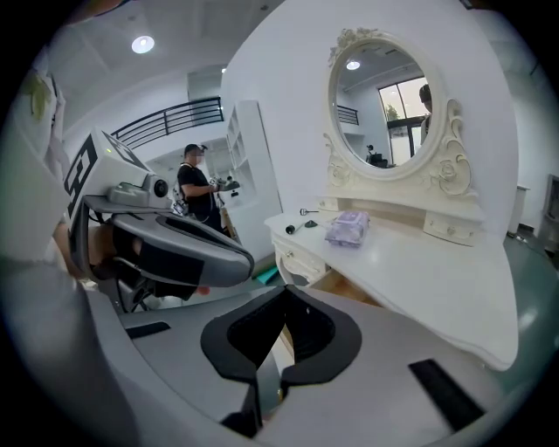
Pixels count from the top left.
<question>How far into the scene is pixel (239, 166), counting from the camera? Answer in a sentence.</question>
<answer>Along the camera's viewing axis, pixel (239, 166) is 1748 millimeters out.</answer>
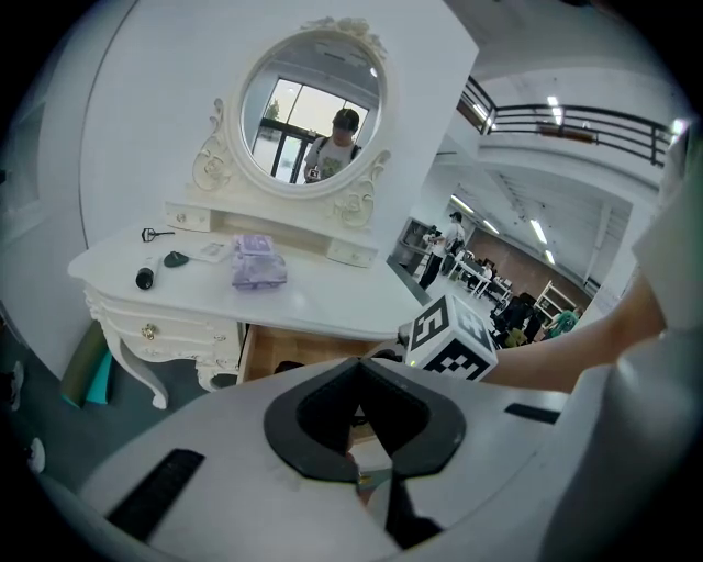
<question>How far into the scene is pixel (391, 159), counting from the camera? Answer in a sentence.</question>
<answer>Along the camera's viewing axis, pixel (391, 159) is 527 millimeters out.</answer>
